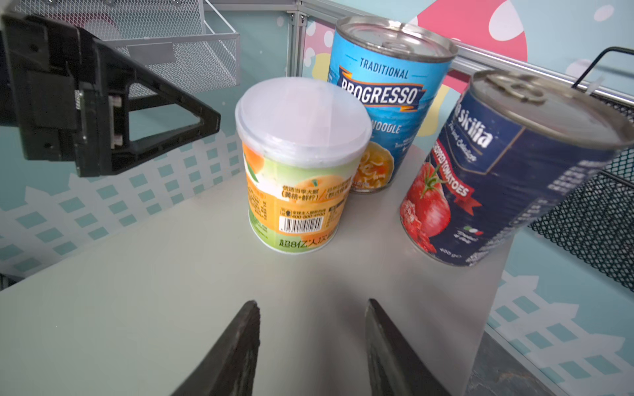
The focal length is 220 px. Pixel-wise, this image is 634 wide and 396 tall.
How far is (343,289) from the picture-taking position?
0.147 m

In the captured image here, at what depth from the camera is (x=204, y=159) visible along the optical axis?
0.622 meters

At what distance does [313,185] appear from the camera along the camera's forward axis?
0.388ft

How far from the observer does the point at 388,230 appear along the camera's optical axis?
7.23 inches

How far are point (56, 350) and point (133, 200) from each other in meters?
0.541

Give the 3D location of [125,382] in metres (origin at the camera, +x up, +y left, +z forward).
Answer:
(-0.086, 0.088, 0.105)

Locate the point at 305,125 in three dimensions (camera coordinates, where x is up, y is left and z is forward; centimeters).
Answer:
(2.9, 0.3, 11.1)

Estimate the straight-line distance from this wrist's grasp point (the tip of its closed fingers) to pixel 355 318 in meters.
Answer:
0.056

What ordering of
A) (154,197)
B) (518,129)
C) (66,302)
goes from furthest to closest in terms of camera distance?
(154,197) → (66,302) → (518,129)

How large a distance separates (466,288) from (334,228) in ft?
0.333

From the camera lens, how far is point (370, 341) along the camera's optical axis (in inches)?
3.50

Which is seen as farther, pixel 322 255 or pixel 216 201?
pixel 216 201

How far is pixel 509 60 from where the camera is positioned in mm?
316

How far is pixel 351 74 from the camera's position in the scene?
0.146 meters

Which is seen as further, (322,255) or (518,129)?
(322,255)

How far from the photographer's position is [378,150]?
172 millimetres

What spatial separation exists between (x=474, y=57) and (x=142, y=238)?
46.0cm

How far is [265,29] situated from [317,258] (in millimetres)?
563

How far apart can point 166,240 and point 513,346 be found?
70.4 cm

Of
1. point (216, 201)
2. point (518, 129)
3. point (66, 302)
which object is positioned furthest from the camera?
point (216, 201)

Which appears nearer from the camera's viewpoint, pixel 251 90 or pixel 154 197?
pixel 251 90

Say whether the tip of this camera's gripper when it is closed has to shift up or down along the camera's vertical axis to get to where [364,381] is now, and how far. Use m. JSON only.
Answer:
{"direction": "down", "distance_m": 0.045}

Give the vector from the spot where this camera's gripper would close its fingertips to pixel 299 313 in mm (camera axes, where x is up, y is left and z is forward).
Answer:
(-20, 6, 40)

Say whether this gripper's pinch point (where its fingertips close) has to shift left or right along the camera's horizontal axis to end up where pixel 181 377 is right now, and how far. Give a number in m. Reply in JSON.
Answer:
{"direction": "left", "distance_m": 0.063}

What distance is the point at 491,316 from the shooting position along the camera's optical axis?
19.80 inches

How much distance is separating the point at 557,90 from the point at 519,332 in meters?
0.564

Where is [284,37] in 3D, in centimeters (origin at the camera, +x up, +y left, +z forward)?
(36.8, 7.0, 57.5)
